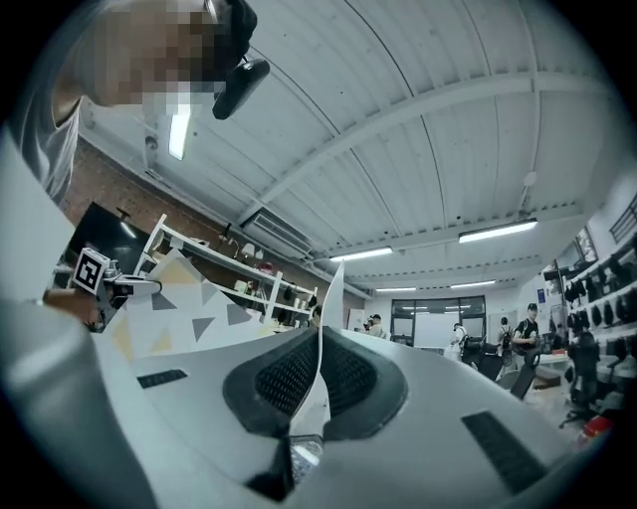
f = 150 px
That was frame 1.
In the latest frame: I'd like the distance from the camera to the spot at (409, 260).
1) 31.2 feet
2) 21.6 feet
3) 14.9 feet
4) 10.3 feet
4) 10.3 feet
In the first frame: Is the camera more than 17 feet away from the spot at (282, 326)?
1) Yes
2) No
2) No
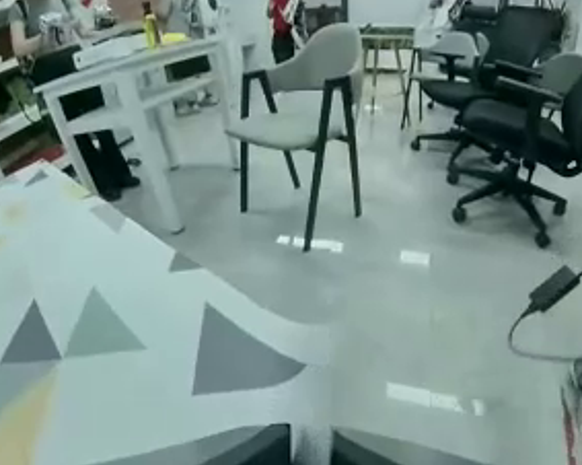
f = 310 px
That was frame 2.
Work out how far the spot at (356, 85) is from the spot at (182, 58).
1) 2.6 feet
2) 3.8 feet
1) 2.6 feet
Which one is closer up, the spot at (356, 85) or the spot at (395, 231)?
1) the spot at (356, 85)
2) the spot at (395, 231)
1) the spot at (356, 85)
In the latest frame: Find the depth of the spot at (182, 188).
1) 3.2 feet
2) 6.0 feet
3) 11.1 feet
2) 6.0 feet
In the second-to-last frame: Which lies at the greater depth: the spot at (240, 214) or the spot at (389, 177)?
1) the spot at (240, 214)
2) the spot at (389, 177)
1) the spot at (240, 214)
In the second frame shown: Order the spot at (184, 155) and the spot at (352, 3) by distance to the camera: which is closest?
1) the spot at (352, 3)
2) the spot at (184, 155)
2) the spot at (184, 155)
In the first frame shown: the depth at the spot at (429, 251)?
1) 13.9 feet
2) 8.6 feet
2) 8.6 feet
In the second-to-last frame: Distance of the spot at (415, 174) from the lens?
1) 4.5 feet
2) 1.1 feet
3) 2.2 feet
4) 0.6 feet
1) 4.5 feet
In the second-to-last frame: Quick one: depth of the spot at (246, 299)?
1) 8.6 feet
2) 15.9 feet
1) 8.6 feet
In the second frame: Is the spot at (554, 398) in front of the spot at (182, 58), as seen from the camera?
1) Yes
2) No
1) Yes
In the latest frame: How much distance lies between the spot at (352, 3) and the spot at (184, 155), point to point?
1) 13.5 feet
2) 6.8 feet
1) 13.5 feet
